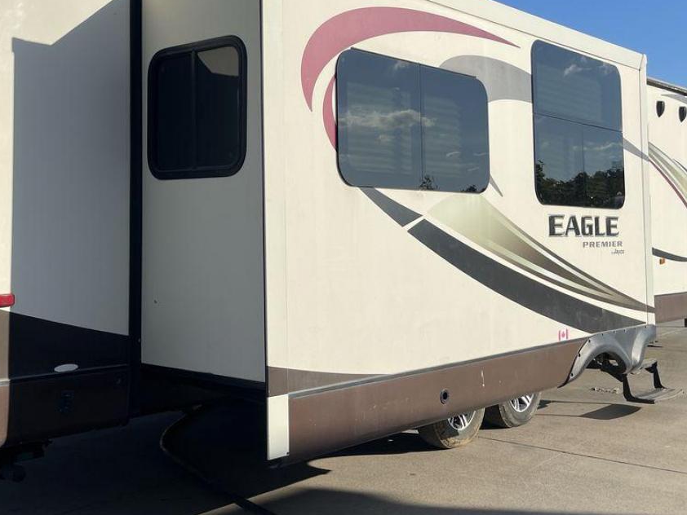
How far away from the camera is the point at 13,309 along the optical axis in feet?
13.1

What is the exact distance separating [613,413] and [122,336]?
5145 millimetres

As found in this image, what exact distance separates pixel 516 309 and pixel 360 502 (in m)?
1.62

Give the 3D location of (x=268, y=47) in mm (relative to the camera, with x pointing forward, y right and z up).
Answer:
(4135, -355, 1002)

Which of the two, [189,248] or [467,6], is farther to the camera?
[467,6]

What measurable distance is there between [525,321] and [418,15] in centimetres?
218

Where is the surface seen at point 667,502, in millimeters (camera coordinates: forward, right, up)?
(5608, 1941, -1471)

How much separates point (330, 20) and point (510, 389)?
2773mm

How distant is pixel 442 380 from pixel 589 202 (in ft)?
7.43

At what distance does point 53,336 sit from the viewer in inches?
164

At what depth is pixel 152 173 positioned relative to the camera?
181 inches

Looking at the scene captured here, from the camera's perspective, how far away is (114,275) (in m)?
4.49

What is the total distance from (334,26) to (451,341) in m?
2.00

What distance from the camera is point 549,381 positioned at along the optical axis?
252 inches

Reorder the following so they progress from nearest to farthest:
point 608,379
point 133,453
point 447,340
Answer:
point 447,340
point 133,453
point 608,379

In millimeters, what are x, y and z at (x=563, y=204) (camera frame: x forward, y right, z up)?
(6459, 1560, 388)

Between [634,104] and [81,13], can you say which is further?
[634,104]

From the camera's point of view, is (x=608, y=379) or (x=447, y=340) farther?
(x=608, y=379)

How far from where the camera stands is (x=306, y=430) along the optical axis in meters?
4.36

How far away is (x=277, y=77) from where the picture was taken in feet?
13.7

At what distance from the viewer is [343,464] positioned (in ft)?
20.4

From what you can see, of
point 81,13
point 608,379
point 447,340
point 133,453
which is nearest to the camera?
point 81,13

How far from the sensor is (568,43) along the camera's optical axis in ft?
21.9
